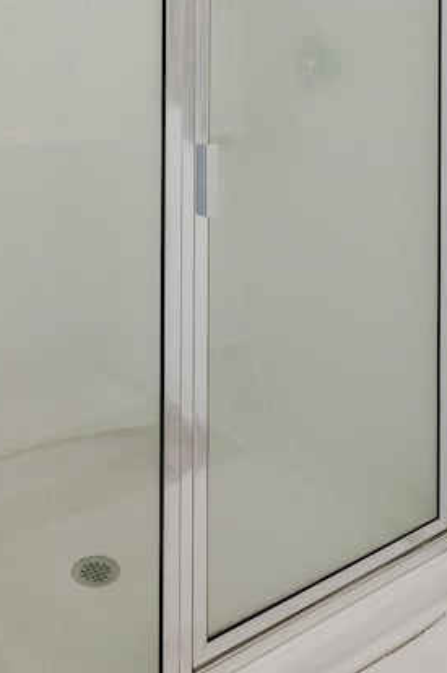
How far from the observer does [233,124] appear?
4.46 feet

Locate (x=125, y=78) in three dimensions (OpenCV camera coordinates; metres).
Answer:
(-0.16, -0.42, 1.23)

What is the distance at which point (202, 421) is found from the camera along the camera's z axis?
1.42 meters

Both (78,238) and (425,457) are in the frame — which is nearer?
(78,238)

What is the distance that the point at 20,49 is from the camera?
113 centimetres

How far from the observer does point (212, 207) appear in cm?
133

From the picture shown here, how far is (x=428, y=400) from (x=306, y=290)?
0.49 metres

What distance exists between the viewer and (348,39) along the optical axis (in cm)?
154

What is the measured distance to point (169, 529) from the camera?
55.6 inches

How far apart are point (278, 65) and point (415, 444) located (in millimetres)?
918

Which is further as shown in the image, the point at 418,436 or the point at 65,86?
the point at 418,436

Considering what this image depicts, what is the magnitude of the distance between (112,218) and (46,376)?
0.91ft

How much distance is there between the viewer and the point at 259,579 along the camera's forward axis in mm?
1579

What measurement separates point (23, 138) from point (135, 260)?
28 cm

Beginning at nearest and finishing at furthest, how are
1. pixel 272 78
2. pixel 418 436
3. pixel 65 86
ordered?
pixel 65 86 → pixel 272 78 → pixel 418 436

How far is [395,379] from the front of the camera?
5.94 ft

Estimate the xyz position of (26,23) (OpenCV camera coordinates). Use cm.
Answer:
(-30, -47, 113)

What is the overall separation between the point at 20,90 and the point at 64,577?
2.56 feet

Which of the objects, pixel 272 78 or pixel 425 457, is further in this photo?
pixel 425 457

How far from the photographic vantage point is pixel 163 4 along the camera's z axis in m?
1.23

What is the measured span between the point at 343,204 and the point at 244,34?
0.42 metres

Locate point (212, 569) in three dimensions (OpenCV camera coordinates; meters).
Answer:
(-0.03, 0.39, 1.49)

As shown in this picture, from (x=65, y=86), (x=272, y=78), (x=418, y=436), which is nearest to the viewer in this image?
(x=65, y=86)
